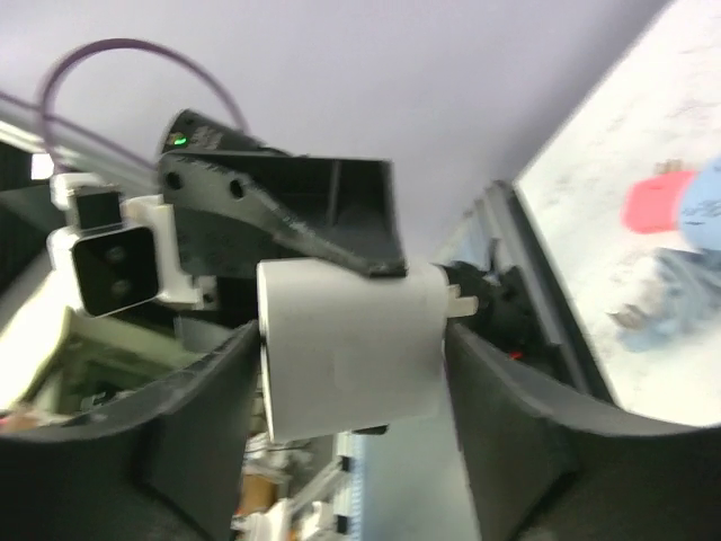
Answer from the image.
Q: What's the range from the camera to the spot at column 168, row 29?
A: 61.8 cm B: 106.5 cm C: 183.6 cm D: 35.9 cm
A: A
Q: What's the depth of the spot at column 577, row 508 in this frame?
A: 65.8 cm B: 29.9 cm C: 6.2 cm D: 13.6 cm
A: C
Q: depth from camera for the spot at column 183, row 19
A: 60.9 cm B: 126.6 cm C: 263.1 cm
A: A
Q: Which of the spot at column 103, row 330 and the spot at column 189, row 225 is at the front, depth-wise?
A: the spot at column 103, row 330 B: the spot at column 189, row 225
A: B
Q: Depth estimate for the spot at column 597, row 239, please.
A: 29.0 cm B: 84.3 cm C: 49.5 cm
A: C
Q: What's the range from the camera to the spot at column 83, row 236?
A: 37.7 cm B: 20.4 cm
A: B
